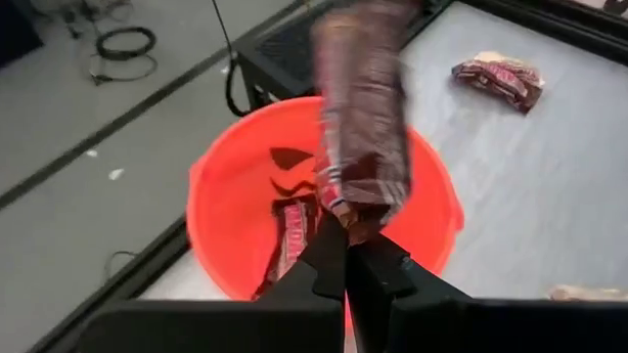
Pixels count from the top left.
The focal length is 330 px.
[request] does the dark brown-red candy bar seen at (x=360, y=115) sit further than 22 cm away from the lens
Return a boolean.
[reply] False
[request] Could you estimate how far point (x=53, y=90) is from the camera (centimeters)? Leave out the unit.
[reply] 159
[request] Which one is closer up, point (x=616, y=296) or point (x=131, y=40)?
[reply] point (x=616, y=296)
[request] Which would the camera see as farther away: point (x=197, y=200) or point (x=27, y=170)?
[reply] point (x=27, y=170)
